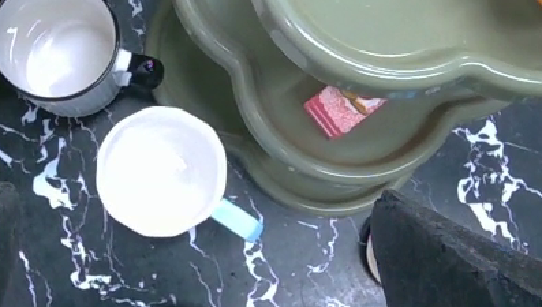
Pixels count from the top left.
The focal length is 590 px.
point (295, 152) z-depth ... 0.349 m
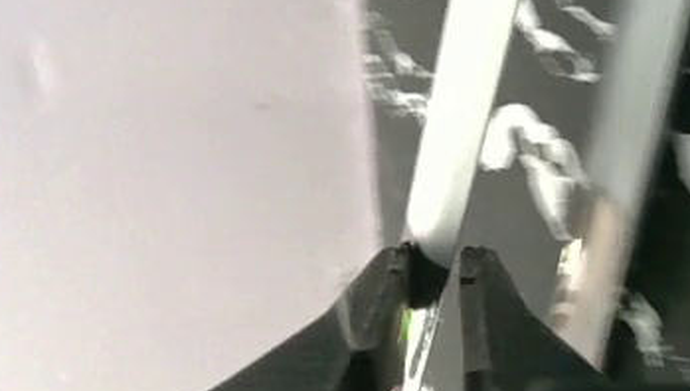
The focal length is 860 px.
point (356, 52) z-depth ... 0.317 m
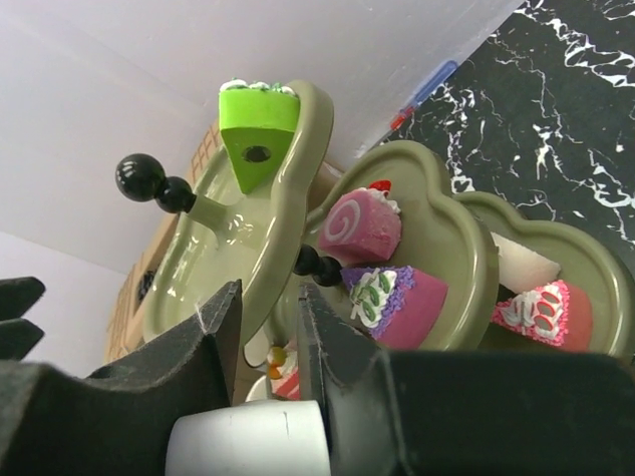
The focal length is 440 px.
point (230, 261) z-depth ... 0.263 m
